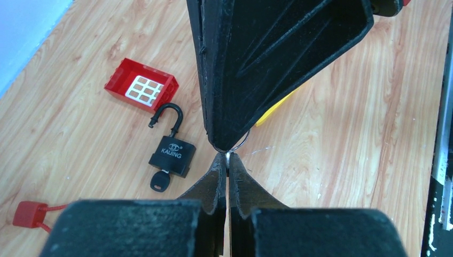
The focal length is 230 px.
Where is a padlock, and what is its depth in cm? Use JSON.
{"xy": [172, 157], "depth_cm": 32.8}
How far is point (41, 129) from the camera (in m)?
0.387
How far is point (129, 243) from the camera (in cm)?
3.1
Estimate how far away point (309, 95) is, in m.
0.374
